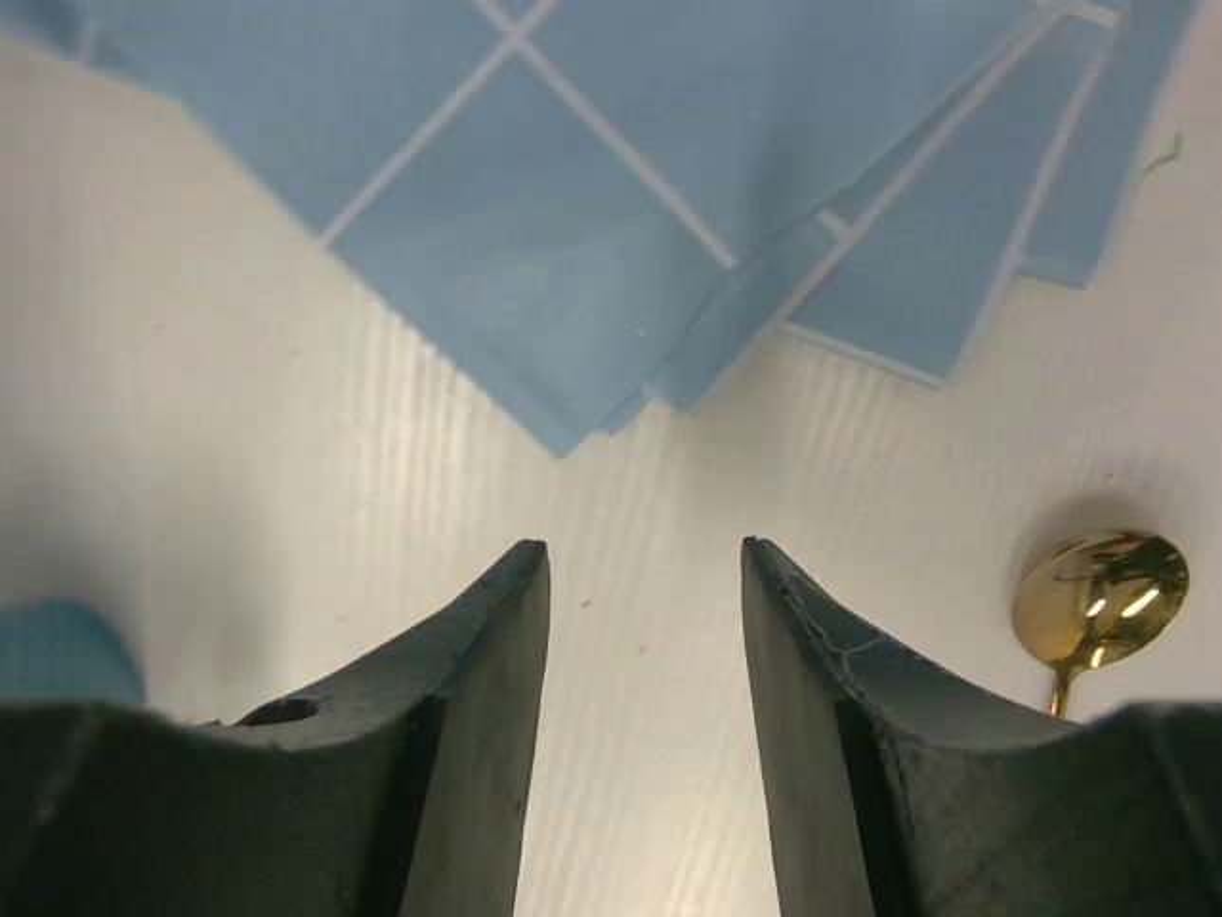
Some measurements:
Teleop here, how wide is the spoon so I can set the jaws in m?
0.044 meters
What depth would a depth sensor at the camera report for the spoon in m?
0.195 meters
